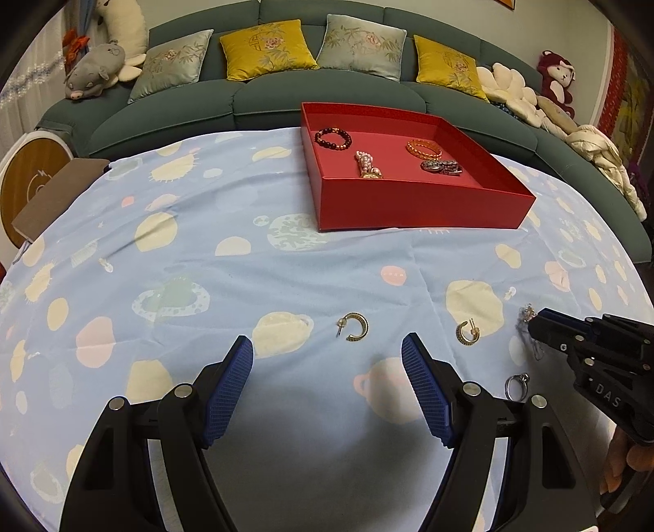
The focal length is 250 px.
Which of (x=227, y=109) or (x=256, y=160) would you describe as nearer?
(x=256, y=160)

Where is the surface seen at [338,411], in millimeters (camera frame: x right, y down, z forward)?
(5, 72, 121)

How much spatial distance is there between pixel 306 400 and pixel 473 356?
111 mm

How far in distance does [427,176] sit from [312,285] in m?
0.220

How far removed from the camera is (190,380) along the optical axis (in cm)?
11.7

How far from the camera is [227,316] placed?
15.0 centimetres

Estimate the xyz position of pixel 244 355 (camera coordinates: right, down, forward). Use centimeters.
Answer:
(-3.8, 3.7, 10.7)

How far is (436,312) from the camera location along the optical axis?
0.164 metres

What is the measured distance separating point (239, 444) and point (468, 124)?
113.3 centimetres

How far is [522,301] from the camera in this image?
17.3cm

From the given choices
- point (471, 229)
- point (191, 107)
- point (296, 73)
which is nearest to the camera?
point (471, 229)

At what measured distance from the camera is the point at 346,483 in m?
0.096

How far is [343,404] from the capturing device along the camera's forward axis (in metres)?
0.124

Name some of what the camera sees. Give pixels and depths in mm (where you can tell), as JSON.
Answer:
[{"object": "dark bead bracelet", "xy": [333, 138]}, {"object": "silver ring", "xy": [516, 385]}, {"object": "table", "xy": [196, 262], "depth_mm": 176}, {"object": "gold hoop earring", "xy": [354, 326]}, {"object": "silver flower earring", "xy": [526, 314], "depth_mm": 164}]

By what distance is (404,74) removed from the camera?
0.958 m

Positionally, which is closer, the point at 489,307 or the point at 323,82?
the point at 489,307

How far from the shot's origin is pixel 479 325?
0.158m

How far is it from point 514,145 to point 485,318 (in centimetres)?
116.6
